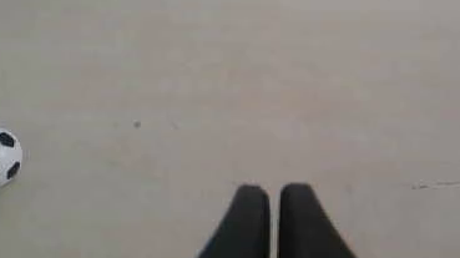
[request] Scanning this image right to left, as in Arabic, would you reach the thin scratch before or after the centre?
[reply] Before
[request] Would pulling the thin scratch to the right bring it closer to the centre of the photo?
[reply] No
